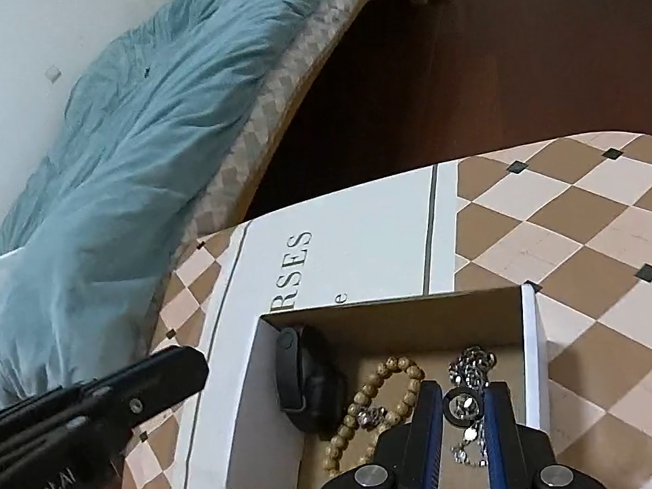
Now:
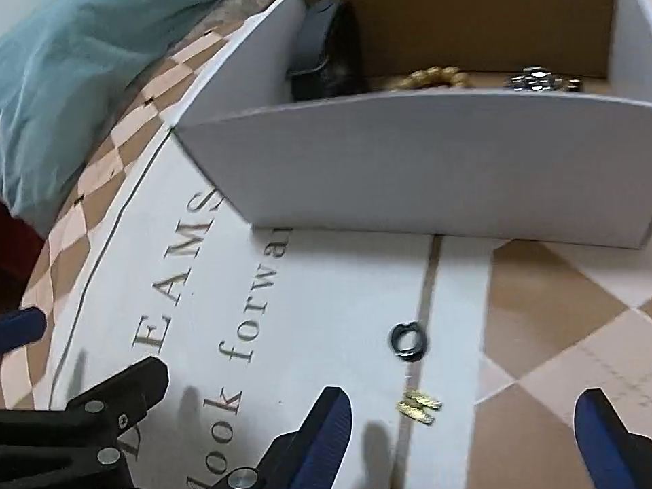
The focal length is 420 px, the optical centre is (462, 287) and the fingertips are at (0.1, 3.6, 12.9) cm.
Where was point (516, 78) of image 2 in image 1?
[455, 366]
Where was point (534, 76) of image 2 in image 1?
[469, 360]
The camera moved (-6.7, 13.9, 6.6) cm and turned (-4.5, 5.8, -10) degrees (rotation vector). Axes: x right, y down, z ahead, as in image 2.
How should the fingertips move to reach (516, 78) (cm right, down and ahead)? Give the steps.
Match in image 1: (455, 366)
Lens distortion: too large to triangulate
Depth ≈ 20.3 cm
Right of the camera ≈ 2.9 cm
Down from the camera ≈ -11.2 cm
From the fingertips = (right, down, depth) - fingertips = (2.9, -11.2, 20.3) - (0.1, 3.6, 12.9) = (2.8, -14.8, 7.4) cm
Between the fingers? no
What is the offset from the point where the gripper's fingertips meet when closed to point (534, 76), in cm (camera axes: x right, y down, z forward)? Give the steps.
Match in image 1: (469, 360)
Lens distortion: too large to triangulate
Depth ≈ 19.8 cm
Right of the camera ≈ 3.8 cm
Down from the camera ≈ -11.1 cm
From the fingertips = (right, down, depth) - fingertips = (3.8, -11.1, 19.8) - (0.1, 3.6, 12.9) = (3.7, -14.7, 6.9) cm
Between the fingers? no
